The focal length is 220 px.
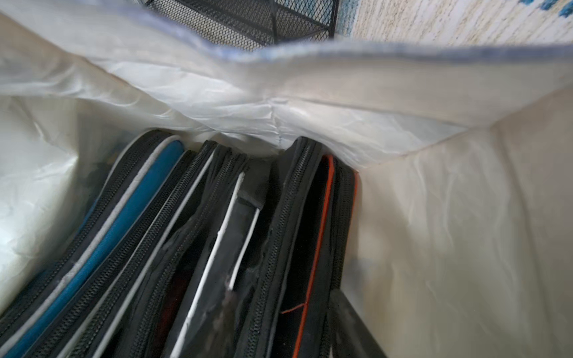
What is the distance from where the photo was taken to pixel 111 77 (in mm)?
111

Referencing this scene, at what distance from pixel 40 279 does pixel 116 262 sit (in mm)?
39

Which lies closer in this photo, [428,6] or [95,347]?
[95,347]

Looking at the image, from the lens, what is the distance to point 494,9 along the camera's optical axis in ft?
0.70

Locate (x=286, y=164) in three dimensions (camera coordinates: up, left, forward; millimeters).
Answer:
(11, 0, 187)

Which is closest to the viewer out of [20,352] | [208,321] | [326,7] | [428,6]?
[208,321]

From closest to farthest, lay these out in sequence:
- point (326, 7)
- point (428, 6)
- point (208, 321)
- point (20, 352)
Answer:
point (208, 321), point (20, 352), point (428, 6), point (326, 7)

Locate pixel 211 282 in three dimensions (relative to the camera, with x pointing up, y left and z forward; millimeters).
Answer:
(-64, 50, 148)

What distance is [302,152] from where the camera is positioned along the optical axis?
0.17m

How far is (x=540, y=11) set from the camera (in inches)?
7.80

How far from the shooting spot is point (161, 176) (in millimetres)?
178

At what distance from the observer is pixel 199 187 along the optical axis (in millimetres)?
182

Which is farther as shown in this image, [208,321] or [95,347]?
[95,347]

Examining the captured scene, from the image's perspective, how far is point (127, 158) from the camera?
16.6cm

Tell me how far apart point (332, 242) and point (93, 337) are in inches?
6.08

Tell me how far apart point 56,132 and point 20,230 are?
0.06 meters

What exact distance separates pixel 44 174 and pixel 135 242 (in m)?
0.06

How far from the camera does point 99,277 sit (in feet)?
0.46

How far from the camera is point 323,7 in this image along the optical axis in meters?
0.27

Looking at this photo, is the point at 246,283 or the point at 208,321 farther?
the point at 246,283

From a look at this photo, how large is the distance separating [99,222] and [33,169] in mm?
43

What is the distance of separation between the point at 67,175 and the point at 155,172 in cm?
5.0

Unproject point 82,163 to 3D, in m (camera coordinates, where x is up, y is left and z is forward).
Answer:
(0.010, 0.138, 0.150)
